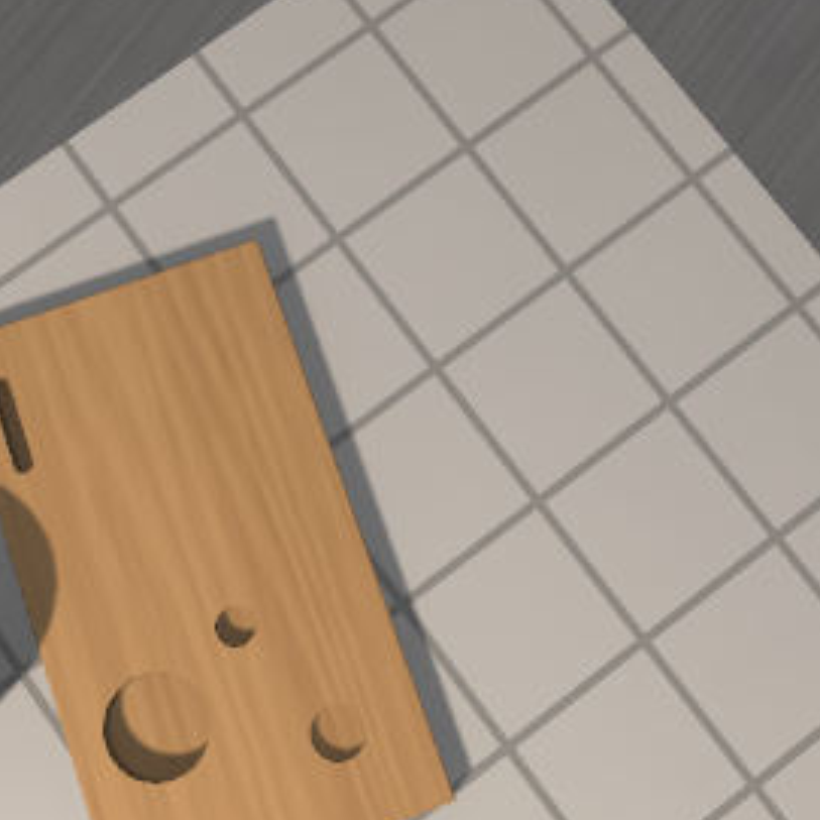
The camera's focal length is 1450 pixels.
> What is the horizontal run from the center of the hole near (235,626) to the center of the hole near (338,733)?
approx. 1.3 inches
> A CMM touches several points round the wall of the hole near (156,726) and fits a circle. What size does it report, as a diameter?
approx. 1.0 inches
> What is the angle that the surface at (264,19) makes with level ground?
approx. 3 degrees
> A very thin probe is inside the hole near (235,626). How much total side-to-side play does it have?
approx. 0.4 inches
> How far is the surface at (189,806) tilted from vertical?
approx. 90 degrees
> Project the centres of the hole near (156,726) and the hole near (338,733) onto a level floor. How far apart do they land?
approx. 1.6 inches
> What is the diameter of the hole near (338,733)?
approx. 0.5 inches
